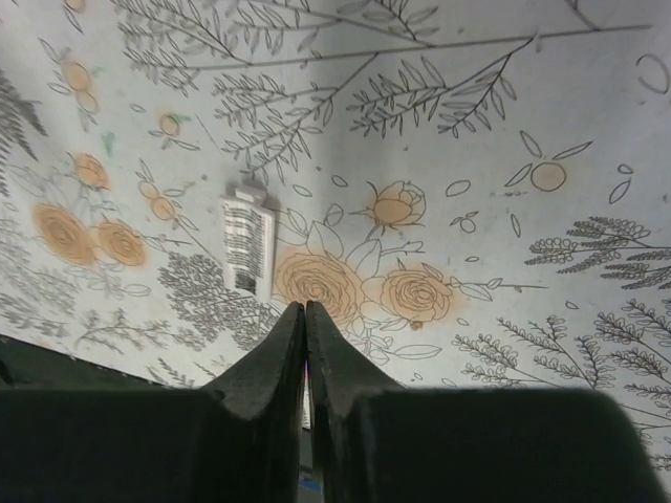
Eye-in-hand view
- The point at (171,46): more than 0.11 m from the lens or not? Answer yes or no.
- yes
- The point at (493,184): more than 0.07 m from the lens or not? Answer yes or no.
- yes
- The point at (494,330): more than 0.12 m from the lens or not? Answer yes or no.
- yes
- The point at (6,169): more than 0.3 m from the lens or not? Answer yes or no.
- no
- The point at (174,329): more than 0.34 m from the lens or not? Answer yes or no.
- no
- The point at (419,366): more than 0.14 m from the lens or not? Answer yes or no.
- yes
